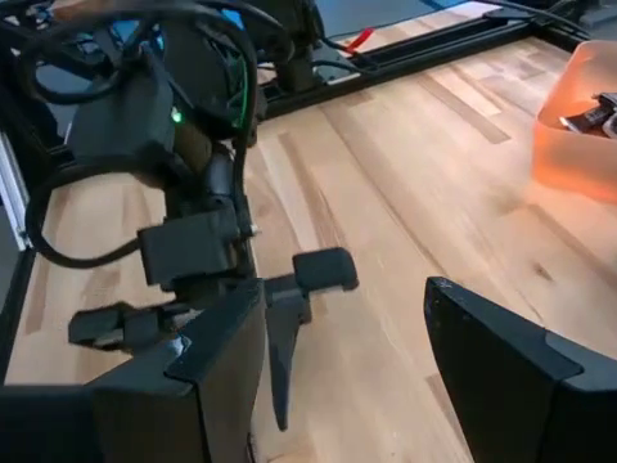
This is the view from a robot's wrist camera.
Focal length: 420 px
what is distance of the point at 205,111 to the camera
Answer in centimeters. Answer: Estimated at 28.2 cm.
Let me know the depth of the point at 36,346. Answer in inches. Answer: It's roughly 14.6 in from the lens.
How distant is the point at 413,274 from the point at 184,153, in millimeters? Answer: Roughly 208 mm.
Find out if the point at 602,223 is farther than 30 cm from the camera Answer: Yes
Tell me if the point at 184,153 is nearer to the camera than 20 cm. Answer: No
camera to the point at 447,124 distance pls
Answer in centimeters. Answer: It's about 49.5 cm away.
